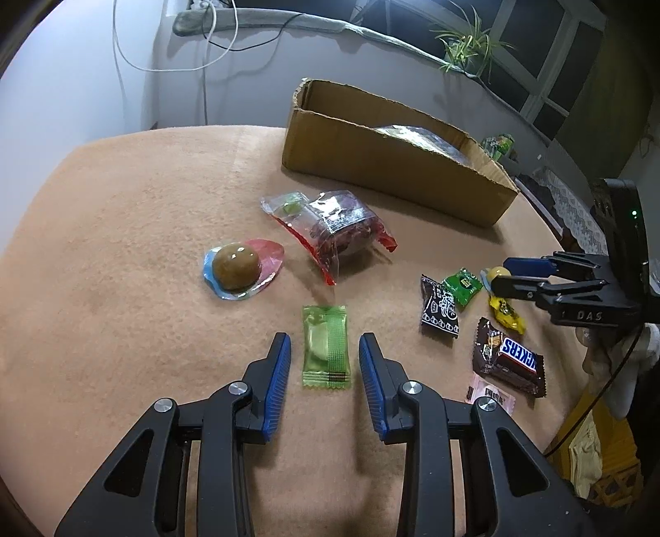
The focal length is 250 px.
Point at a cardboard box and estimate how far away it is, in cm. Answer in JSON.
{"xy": [333, 140], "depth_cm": 18.8}
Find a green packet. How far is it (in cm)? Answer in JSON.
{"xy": [326, 366], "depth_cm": 12.1}
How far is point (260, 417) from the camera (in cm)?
7.0
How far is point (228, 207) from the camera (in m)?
0.174
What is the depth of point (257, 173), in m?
0.207
